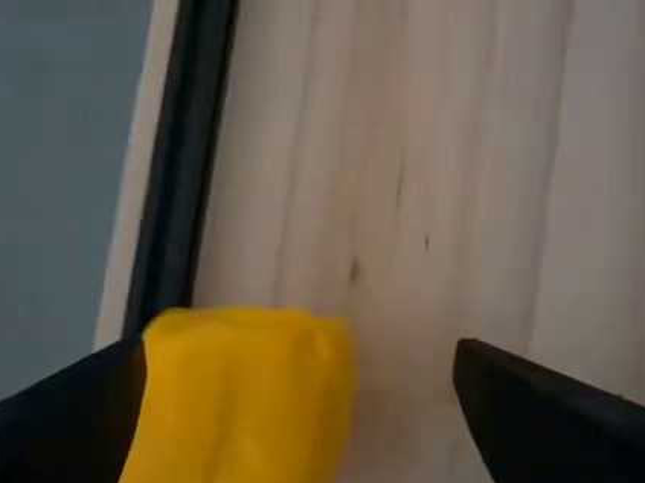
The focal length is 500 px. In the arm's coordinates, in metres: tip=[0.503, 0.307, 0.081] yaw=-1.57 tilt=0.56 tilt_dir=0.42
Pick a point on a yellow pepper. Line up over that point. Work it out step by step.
Yellow pepper: at (238, 419)
Going straight down, the gripper lands at: (330, 362)
Error right in the picture ≈ -0.023 m
Error up in the picture ≈ -0.015 m
Picture right, in the arm's axes = (cos(yaw), sin(yaw)) = (cos(-1.57), sin(-1.57)) = (0.001, -1.000)
Picture up, in the arm's axes = (-sin(yaw), cos(yaw)) = (1.000, 0.001)
Move = error right × picture right + error up × picture up = -0.023 × (0.001, -1.000) + (-0.015) × (1.000, 0.001) = (-0.015, 0.023) m
Goal = tip + move = (0.503, 0.307) + (-0.015, 0.023) = (0.488, 0.330) m
Distance to move = √((-0.015)² + 0.023²) = 0.027 m
Lined up before the move (within 0.02 m)? 0.027 ≥ 0.02, so no
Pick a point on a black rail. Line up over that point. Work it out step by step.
Black rail: at (186, 168)
Going straight down, the gripper lands at: (330, 362)
Error right in the picture ≈ -0.061 m
Error up in the picture ≈ 0.077 m
Picture right, in the arm's axes = (cos(yaw), sin(yaw)) = (cos(-1.57), sin(-1.57)) = (0.001, -1.000)
Picture up, in the arm's axes = (-sin(yaw), cos(yaw)) = (1.000, 0.001)
Move = error right × picture right + error up × picture up = -0.061 × (0.001, -1.000) + 0.077 × (1.000, 0.001) = (0.077, 0.061) m
Goal = tip + move = (0.503, 0.307) + (0.077, 0.061) = (0.580, 0.368) m
Distance to move = √(0.077² + 0.061²) = 0.098 m
Lined up before the move (within 0.02 m)? 0.098 ≥ 0.02, so no
